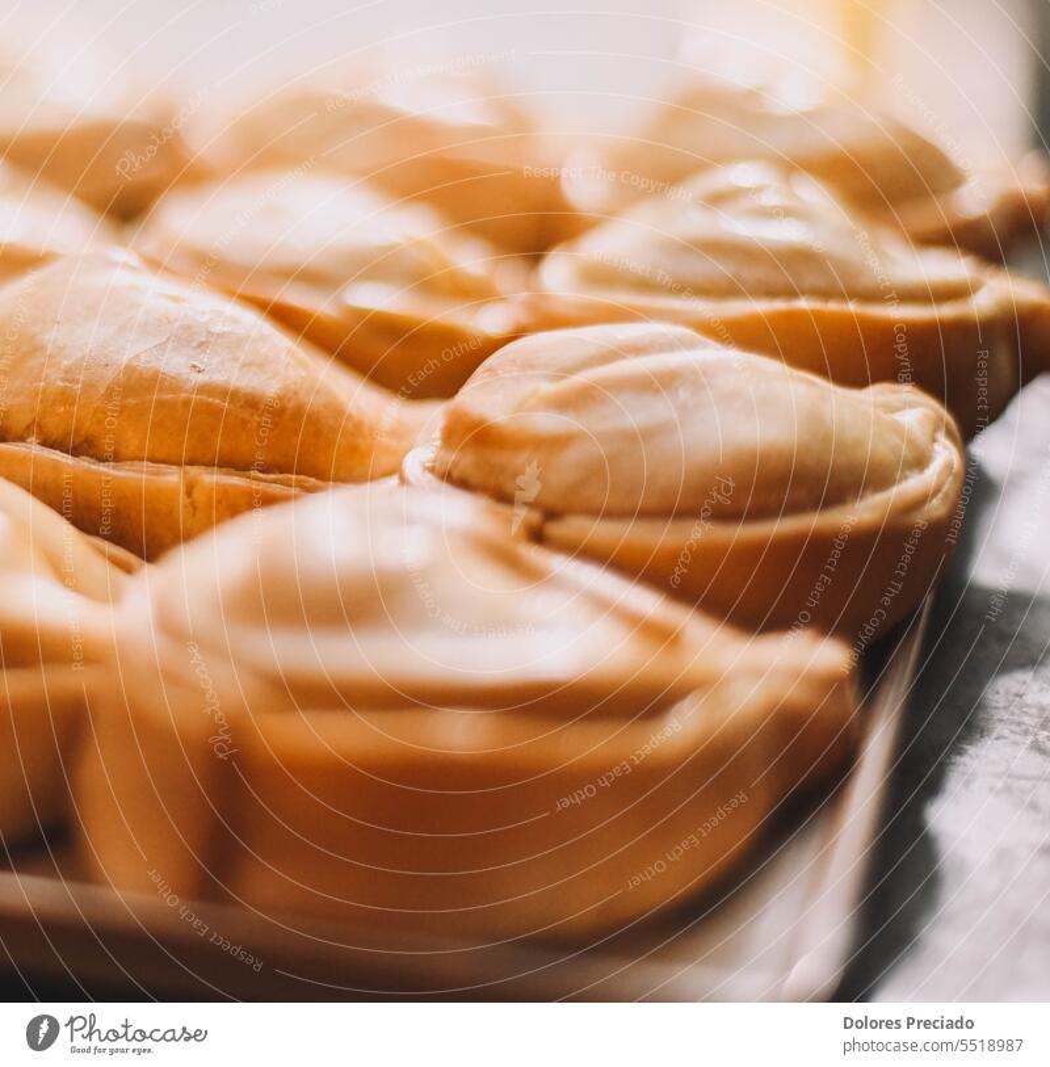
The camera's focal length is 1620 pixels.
Need depth of the golden brown pastry near (439, 729) from the camera. I need it in centimeters. Leave out the unit. -> 28.8
How much length does the golden brown pastry near (439, 729) have? I need it in centimeters. Leave out the unit. -> 13.5
